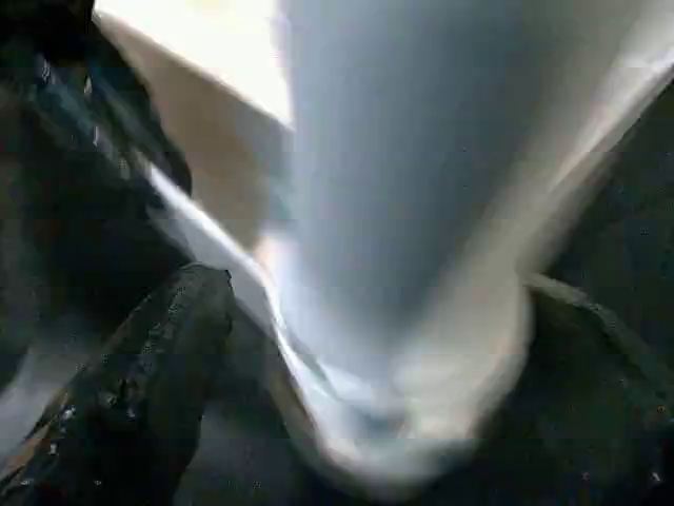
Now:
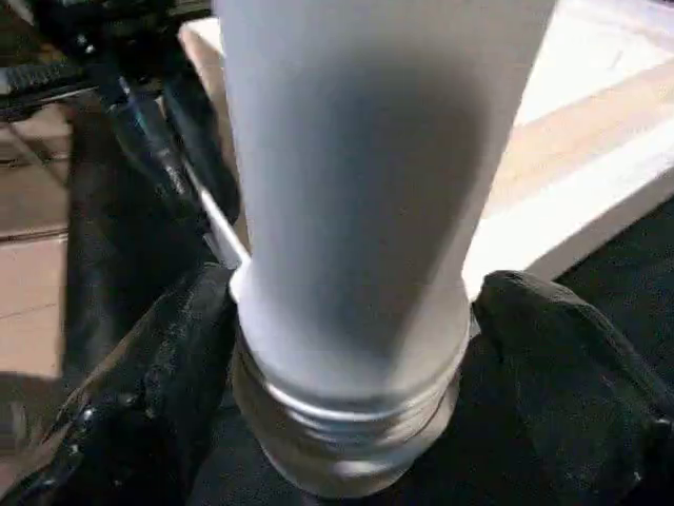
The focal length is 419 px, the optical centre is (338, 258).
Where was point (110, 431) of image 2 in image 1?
on the gripper
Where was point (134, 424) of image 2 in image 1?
on the gripper
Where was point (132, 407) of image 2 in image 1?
on the gripper
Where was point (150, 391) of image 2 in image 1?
on the gripper
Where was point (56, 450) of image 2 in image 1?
on the gripper
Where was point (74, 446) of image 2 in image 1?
on the gripper
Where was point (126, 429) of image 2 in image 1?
on the gripper
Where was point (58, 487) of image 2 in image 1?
on the gripper
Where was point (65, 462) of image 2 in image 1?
on the gripper
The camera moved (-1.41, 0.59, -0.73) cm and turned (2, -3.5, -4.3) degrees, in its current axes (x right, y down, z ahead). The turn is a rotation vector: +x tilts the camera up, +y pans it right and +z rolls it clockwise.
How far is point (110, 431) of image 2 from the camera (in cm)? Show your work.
Match in image 1: it moves with the camera, so can't triangulate
Depth by eye ≈ 5.6 cm
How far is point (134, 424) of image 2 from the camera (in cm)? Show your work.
Match in image 1: it moves with the camera, so can't triangulate
Depth by eye ≈ 5.8 cm
